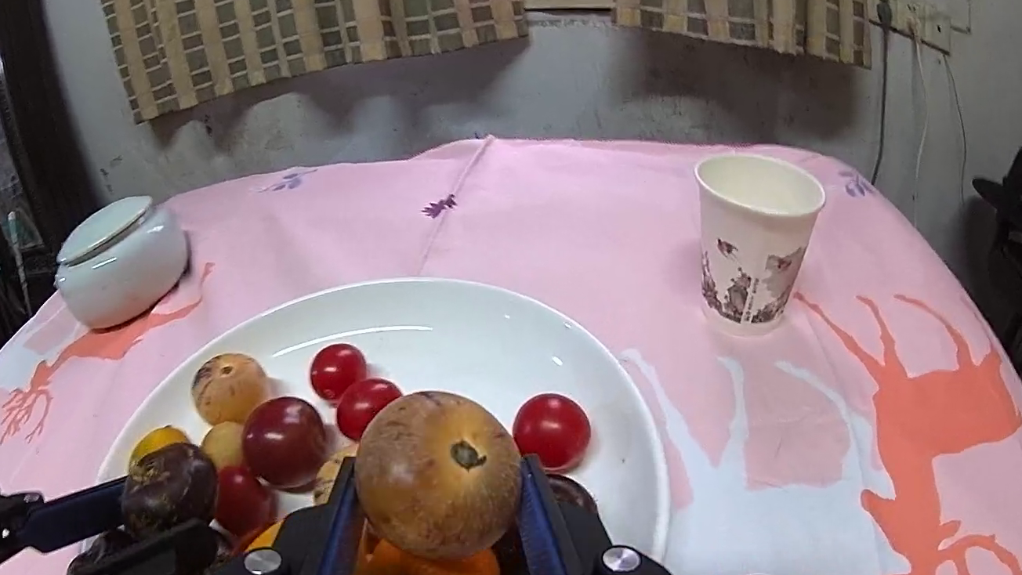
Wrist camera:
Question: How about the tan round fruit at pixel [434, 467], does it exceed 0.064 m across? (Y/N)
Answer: N

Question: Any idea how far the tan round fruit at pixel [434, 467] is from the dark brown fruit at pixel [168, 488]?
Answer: around 10.2 cm

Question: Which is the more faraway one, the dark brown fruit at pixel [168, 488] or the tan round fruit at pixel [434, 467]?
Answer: the dark brown fruit

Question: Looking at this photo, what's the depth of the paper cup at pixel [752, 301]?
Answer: around 21.3 cm

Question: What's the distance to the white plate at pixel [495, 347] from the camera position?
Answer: around 23.9 cm

